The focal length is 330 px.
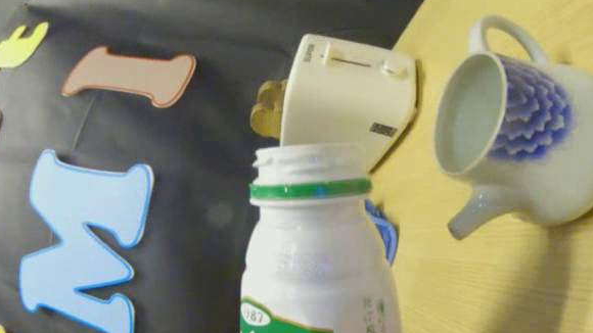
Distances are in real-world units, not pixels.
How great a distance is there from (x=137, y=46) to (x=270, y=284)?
75.6cm

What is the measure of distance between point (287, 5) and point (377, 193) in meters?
0.533

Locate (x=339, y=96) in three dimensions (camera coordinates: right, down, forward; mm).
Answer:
(52, -99, 399)

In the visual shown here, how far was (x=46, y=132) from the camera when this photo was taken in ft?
1.819

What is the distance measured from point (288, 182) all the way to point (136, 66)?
2.231ft

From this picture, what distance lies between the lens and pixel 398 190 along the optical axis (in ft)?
1.409

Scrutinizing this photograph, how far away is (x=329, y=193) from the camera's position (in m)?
0.089

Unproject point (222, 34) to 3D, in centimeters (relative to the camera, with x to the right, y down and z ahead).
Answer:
(-16.7, -33.6, 66.9)

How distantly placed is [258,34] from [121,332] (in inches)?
28.35

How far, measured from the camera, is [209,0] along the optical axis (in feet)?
2.236

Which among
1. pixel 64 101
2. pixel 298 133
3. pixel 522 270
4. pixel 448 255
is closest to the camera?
pixel 522 270

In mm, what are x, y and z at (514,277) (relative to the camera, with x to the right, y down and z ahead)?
(134, 74, 161)

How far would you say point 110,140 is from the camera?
56.0 cm

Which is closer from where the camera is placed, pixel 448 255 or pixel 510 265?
pixel 510 265

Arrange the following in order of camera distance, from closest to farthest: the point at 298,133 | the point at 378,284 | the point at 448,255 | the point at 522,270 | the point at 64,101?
the point at 378,284 < the point at 522,270 < the point at 448,255 < the point at 298,133 < the point at 64,101

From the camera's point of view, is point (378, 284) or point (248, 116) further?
point (248, 116)

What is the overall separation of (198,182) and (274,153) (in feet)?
1.590

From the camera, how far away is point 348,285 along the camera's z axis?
3.31 inches

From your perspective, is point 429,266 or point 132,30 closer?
point 429,266

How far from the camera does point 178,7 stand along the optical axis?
0.676 metres

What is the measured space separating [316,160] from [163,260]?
49.8cm

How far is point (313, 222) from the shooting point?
89mm

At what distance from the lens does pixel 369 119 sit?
1.362ft
